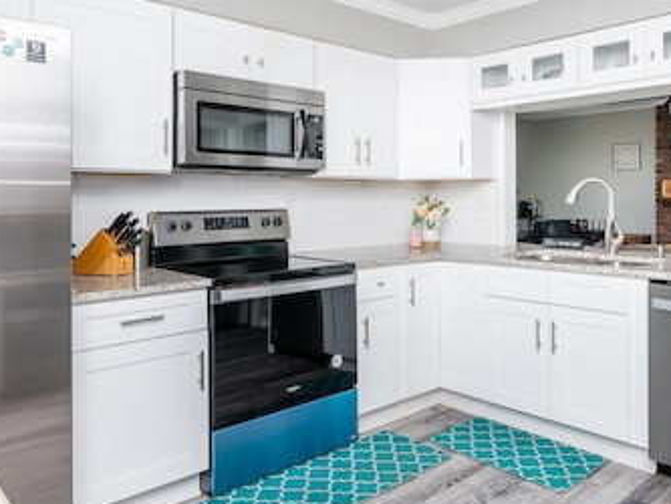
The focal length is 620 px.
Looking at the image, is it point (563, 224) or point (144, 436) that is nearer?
point (144, 436)

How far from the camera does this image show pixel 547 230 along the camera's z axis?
22.8ft

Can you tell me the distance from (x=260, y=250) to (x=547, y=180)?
5.78m

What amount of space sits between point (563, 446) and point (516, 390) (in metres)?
0.35

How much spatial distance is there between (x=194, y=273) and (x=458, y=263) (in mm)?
1503

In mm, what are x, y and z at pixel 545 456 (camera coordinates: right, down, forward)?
(1012, 969, 3026)

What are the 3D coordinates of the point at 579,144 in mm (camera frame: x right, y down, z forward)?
(3157, -1399, 7715)

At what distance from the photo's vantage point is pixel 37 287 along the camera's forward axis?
2015 mm

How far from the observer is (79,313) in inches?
90.5

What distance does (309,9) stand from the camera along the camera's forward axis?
3.45 meters

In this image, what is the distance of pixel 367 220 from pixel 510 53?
55.2 inches

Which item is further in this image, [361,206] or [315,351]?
[361,206]

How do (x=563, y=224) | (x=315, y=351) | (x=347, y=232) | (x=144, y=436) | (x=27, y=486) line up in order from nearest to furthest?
1. (x=27, y=486)
2. (x=144, y=436)
3. (x=315, y=351)
4. (x=347, y=232)
5. (x=563, y=224)

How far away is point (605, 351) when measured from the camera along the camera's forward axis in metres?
2.90

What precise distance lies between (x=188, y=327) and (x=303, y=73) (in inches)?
61.5

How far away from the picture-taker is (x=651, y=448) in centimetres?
278

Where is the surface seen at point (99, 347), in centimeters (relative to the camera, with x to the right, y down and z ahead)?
(-85, 34, 236)

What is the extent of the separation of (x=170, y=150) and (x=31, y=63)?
970 mm

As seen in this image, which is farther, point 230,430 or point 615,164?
point 615,164

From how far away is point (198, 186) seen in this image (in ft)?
10.8

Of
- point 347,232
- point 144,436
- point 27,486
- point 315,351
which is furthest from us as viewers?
point 347,232

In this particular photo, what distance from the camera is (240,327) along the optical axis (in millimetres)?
2702

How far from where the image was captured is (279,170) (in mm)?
3197
